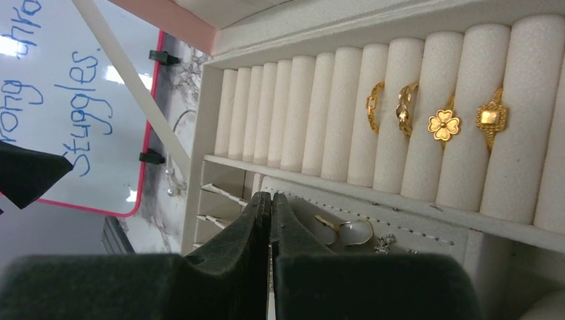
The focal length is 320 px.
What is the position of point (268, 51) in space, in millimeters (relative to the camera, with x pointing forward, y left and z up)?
(161, 7, 56)

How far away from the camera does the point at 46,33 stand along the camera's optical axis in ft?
1.497

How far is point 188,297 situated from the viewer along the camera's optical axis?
0.037 m

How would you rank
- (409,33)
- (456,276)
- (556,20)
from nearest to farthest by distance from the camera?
1. (456,276)
2. (556,20)
3. (409,33)

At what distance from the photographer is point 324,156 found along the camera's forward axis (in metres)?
0.144

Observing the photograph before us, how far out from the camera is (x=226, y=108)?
0.685ft

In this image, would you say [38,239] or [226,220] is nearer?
[226,220]

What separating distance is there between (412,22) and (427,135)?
3.9cm

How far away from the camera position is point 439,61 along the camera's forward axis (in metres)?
0.107

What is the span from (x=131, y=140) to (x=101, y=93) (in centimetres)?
8.2

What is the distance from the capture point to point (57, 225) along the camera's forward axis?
2.246 ft

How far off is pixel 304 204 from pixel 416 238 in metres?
0.053

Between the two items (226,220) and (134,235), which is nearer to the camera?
(226,220)

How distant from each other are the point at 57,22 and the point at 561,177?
0.586 metres

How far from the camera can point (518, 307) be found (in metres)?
0.107

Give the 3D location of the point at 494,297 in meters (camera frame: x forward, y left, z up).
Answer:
(0.099, -0.068, -0.044)

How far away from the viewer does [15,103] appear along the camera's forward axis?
1.533 feet

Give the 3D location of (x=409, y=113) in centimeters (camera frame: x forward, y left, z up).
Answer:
(11.2, -4.5, 1.7)

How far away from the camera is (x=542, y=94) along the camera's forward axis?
86 millimetres

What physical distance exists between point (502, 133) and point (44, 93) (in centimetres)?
57.0

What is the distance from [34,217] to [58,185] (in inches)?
10.23

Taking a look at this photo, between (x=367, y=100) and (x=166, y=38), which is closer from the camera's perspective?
(x=367, y=100)

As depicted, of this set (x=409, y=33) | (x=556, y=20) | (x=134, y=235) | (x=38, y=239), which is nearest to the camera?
(x=556, y=20)
